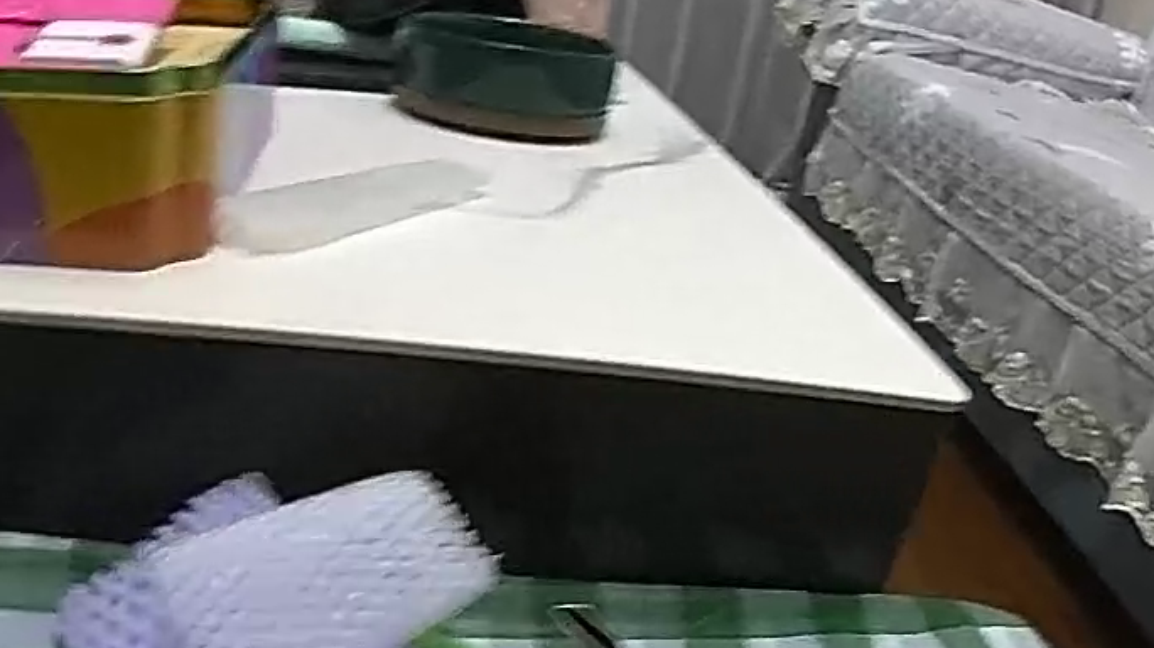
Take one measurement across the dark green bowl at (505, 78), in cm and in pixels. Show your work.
Real size ≈ 13.9 cm
Edge pixels: (395, 62), (613, 93)
Apparent size = √((613 − 395)² + (93 − 62)²) = 220 px
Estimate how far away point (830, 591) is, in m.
0.427
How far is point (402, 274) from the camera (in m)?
0.396
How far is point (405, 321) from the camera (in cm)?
35.8
